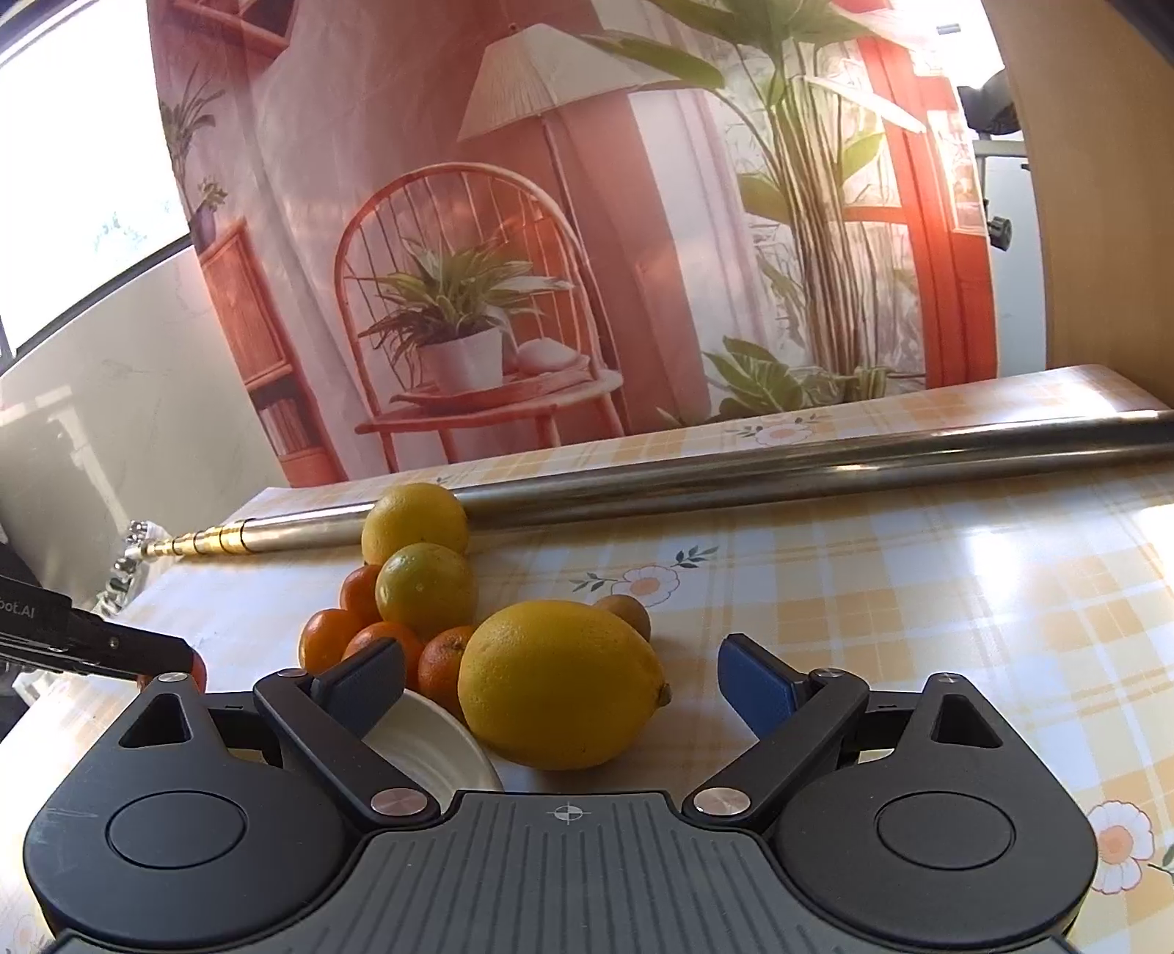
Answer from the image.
Q: If you measured from the camera, would the large lemon at (560, 684) or the long metal pole at (853, 465) be closer?
[A] the long metal pole [B] the large lemon
A: B
Q: In the real world, how wide is the large lemon at (560, 684)?
[A] 5.8 cm [B] 3.6 cm
A: A
Q: If you measured straight from the long metal pole at (853, 465) to the large lemon at (560, 684) with a ruler, what would you get?
[A] 18.4 cm [B] 9.3 cm
A: A
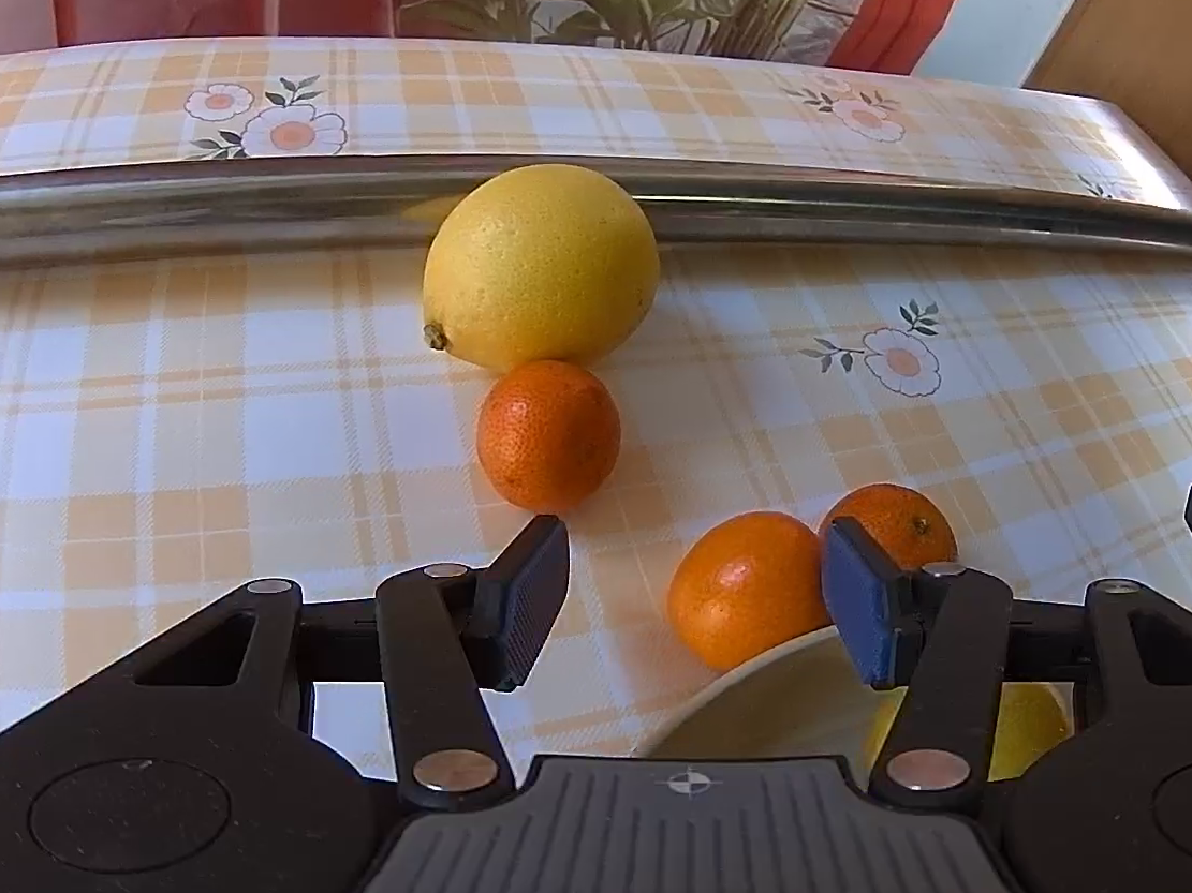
Q: In the real world, how wide is the lemon at (542, 265)?
[A] 5.9 cm [B] 2.8 cm
A: A
Q: If you measured straight from the metal pole at (309, 202) to the lemon at (542, 265) with a ruler, what would you get?
[A] 3.8 cm [B] 7.9 cm
A: B
